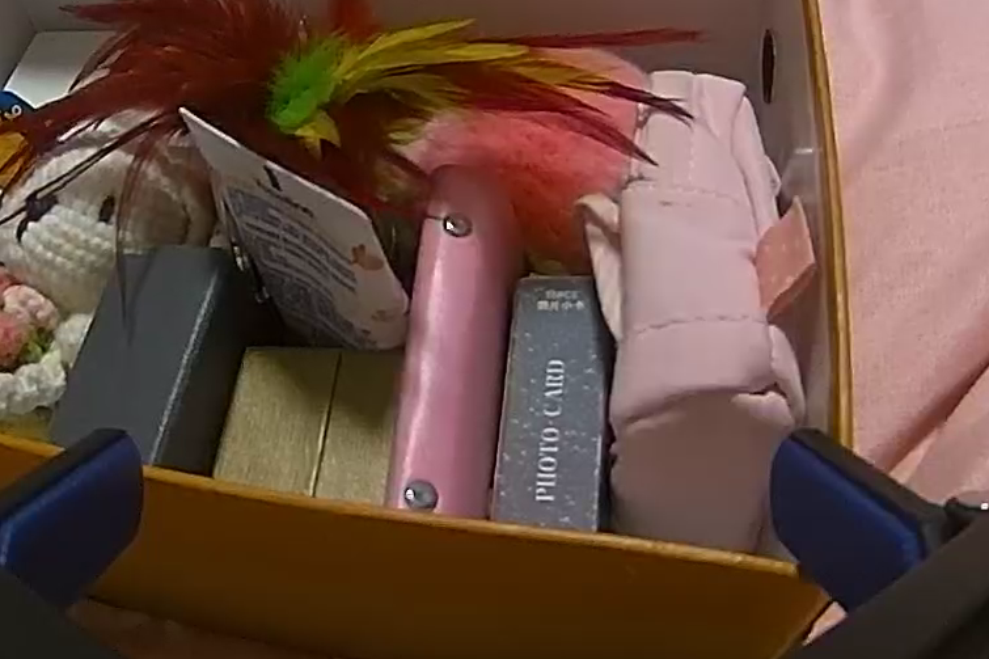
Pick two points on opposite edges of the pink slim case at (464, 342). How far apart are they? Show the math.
Real size: about 2.2 cm
Endpoints: (407, 335), (506, 348)
Size in pixels = sqrt((506 - 407)^2 + (348 - 335)^2) = 100 px
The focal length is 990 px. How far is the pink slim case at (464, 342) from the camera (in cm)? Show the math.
Distance = focal length * real size / size in pixels = 990 * 2.2 / 100 = 21.8 cm
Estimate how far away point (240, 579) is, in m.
0.191
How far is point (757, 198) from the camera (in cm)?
21.4
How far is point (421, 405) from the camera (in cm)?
20.2
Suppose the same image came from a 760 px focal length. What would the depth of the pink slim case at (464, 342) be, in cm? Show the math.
Distance = focal length * real size / size in pixels = 760 * 2.2 / 100 = 16.7 cm
